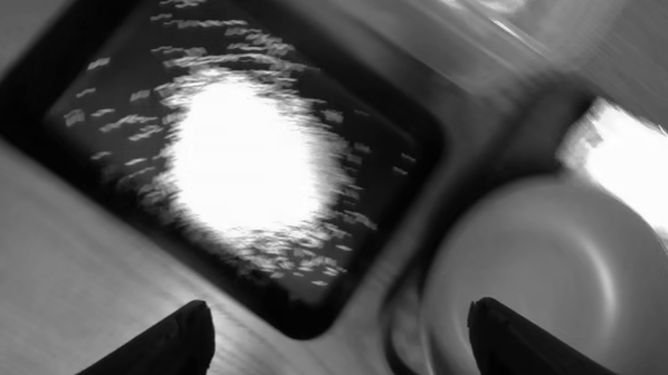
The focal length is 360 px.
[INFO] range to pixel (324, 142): 29.2 centimetres
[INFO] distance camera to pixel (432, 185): 30.0 centimetres
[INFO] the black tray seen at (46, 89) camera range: 26.6 centimetres
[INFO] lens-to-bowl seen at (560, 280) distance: 30.0 centimetres
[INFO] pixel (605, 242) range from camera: 28.4 centimetres
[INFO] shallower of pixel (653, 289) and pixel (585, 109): pixel (653, 289)
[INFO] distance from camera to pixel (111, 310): 26.7 centimetres
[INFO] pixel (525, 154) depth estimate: 31.0 centimetres
